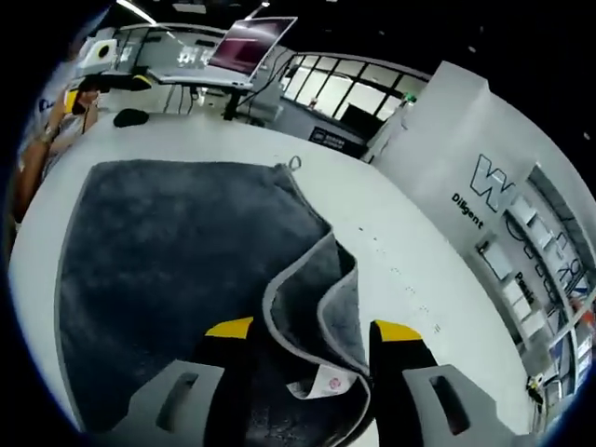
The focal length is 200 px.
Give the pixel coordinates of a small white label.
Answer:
[321,382]

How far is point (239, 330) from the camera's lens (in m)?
0.085

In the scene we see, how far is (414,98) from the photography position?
2.499 meters

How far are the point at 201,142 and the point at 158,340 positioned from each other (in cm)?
36.1

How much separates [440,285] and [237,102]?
0.817m

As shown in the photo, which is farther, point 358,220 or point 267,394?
point 358,220

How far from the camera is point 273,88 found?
82.69 inches

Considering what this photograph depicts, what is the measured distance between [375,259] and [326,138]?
2126 mm

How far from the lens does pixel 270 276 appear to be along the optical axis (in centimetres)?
17.9

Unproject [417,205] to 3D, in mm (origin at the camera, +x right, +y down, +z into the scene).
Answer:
(1381, -341, 2216)

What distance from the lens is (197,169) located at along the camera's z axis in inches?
9.55

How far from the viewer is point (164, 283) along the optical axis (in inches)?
4.75

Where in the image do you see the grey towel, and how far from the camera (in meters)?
[176,251], 0.146 meters

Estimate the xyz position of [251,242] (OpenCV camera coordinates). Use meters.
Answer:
(-0.059, 0.011, 0.198)

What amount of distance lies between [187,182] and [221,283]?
151 millimetres

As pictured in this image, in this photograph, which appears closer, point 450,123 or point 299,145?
point 299,145

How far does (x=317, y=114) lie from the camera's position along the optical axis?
2.067 metres

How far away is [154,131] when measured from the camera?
277mm

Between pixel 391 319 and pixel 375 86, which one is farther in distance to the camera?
pixel 375 86
